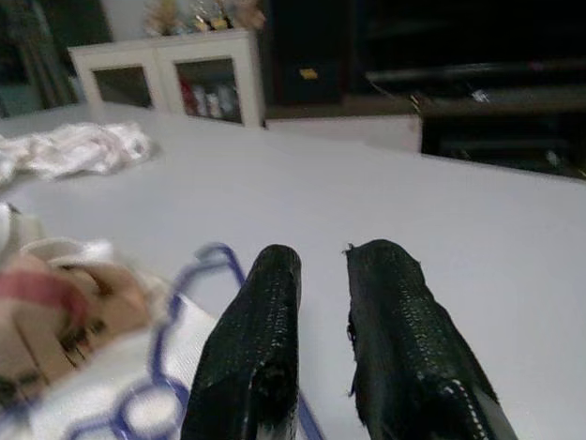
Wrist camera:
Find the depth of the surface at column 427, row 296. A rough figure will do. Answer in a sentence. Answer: The camera sees the surface at column 427, row 296 at a depth of 7 cm.
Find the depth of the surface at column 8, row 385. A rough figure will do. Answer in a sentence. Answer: The camera sees the surface at column 8, row 385 at a depth of 21 cm.
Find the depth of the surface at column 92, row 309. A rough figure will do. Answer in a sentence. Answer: The camera sees the surface at column 92, row 309 at a depth of 25 cm.
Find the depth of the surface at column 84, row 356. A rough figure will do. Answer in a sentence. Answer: The camera sees the surface at column 84, row 356 at a depth of 25 cm.
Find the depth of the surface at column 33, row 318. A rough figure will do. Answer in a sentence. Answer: The camera sees the surface at column 33, row 318 at a depth of 20 cm.
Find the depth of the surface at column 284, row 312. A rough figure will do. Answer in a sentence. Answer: The camera sees the surface at column 284, row 312 at a depth of 7 cm.
